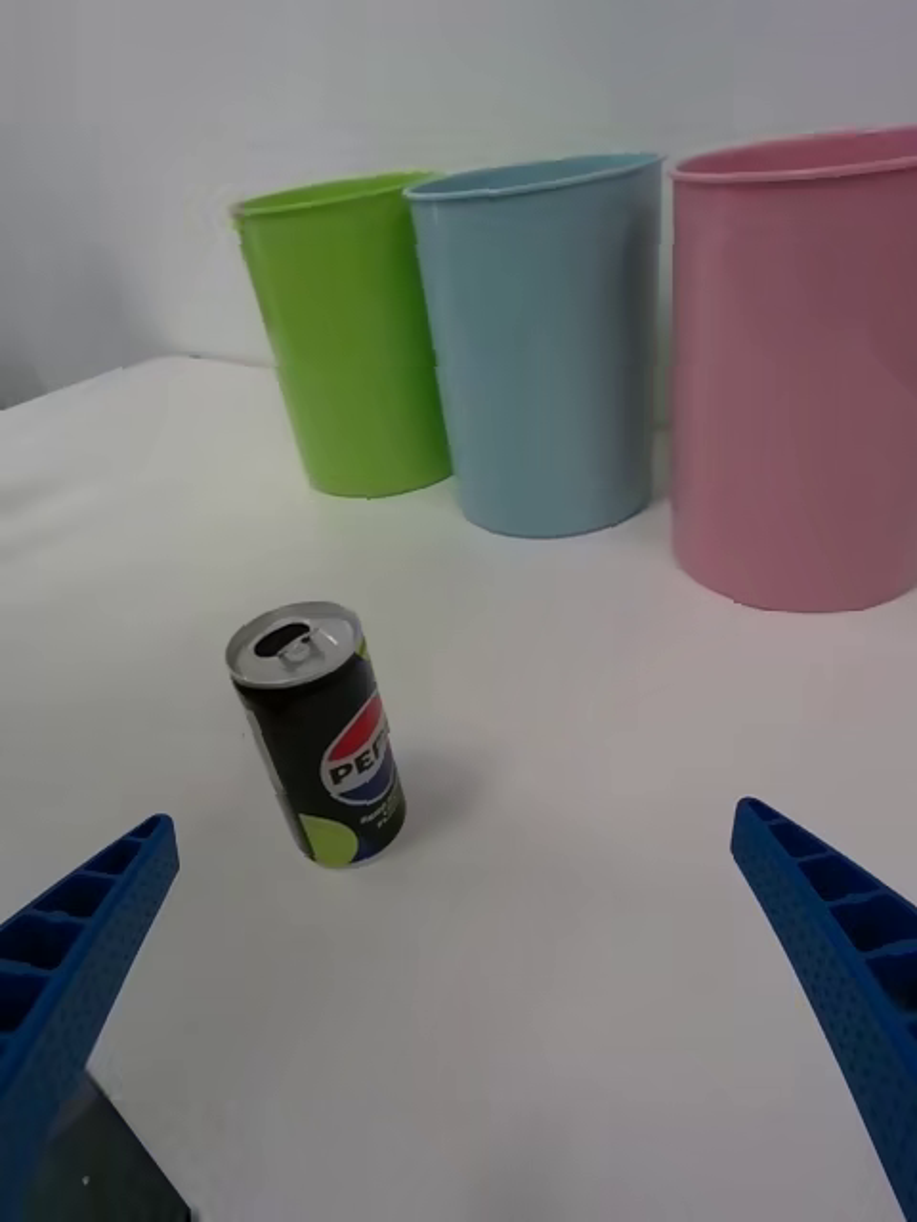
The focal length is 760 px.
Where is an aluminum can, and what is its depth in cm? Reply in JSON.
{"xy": [319, 736], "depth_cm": 27.9}
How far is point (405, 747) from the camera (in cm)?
37.6
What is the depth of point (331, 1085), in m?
0.247
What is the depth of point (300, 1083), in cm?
24.9
